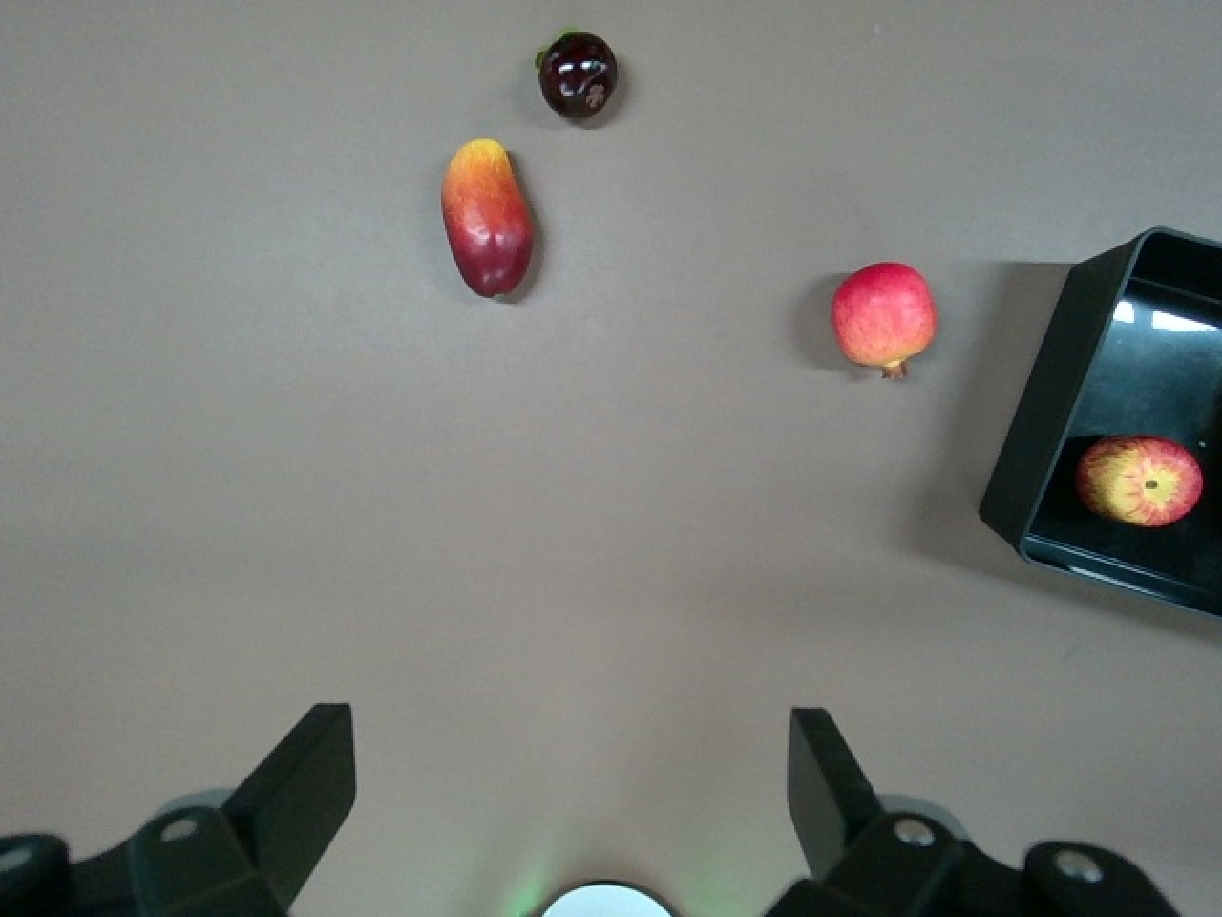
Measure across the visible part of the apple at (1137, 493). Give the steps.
Real span ≈ 6.6 cm
Endpoints: (1133, 524), (1145, 437)
Apparent span = √((1145 - 1133)² + (524 - 437)²) = 88 px
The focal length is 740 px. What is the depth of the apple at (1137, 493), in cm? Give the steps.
Depth = focal length · real span / apparent span = 740 · 6.6 / 88 = 55.5 cm
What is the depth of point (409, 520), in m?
0.669
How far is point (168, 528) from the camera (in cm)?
68.9
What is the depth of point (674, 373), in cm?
62.8
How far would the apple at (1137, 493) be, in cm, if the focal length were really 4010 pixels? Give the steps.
Depth = focal length · real span / apparent span = 4010 · 6.6 / 88 = 300.8 cm
